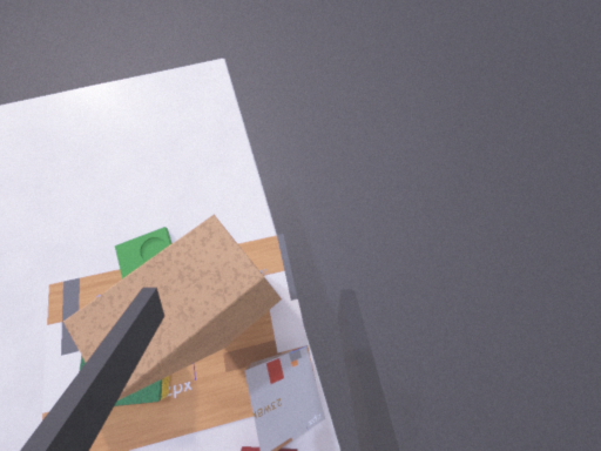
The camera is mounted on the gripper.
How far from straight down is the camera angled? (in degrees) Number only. 18
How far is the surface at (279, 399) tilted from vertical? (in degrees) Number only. 55
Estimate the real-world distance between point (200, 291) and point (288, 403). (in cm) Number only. 26.2
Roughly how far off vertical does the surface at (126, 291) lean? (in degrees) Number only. 90
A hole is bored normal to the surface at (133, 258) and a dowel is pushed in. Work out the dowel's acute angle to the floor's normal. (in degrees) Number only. 0
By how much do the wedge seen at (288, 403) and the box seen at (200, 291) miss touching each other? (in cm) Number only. 4.0
